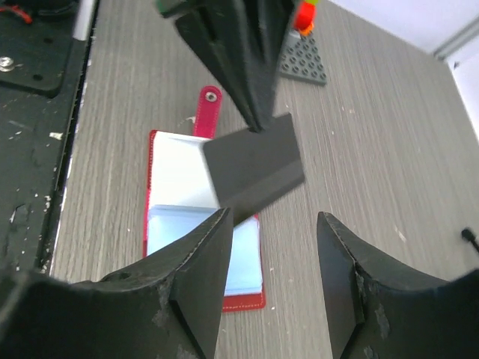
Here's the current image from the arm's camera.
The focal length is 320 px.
end effector lateral offset to the small red folding card holder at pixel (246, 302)	left: 2.4 cm
forward gap from the fingertips along the tool axis to the small red folding card holder	1.2 cm
